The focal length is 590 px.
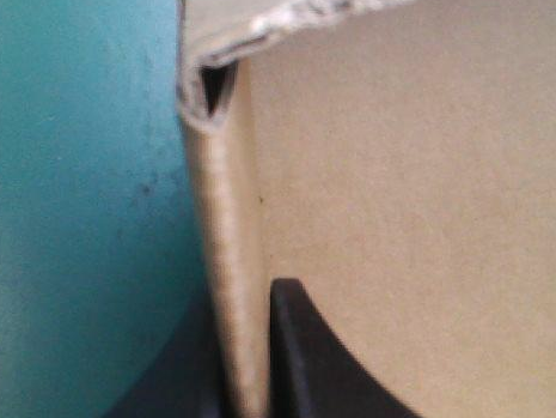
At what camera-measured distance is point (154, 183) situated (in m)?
0.236

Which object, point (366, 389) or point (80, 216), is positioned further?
point (80, 216)

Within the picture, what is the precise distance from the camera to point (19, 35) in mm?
230

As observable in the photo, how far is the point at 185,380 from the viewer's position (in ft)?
0.270

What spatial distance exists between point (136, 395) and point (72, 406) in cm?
17.4

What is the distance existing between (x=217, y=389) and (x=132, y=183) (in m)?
0.167

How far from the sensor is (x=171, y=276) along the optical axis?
23.8 centimetres

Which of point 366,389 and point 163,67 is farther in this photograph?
point 163,67

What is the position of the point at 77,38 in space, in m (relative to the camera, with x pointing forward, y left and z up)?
(0.233, 0.081, 0.069)

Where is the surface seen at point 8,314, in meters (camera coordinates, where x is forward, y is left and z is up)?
(0.230, 0.105, -0.041)

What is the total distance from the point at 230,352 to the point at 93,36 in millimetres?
182

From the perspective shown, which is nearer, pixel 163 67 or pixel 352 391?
pixel 352 391

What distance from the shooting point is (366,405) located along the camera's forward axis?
7.6 centimetres

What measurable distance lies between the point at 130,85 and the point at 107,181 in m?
0.040

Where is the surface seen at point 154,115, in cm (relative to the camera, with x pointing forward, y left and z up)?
(23.6, 5.0, 3.8)

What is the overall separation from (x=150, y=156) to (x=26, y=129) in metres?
0.050

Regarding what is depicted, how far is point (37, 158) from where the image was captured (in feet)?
0.756

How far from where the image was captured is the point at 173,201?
0.777 ft

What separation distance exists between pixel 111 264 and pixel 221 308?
14.8 centimetres

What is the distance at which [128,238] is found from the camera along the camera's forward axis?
235 millimetres

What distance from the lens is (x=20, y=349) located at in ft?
0.758
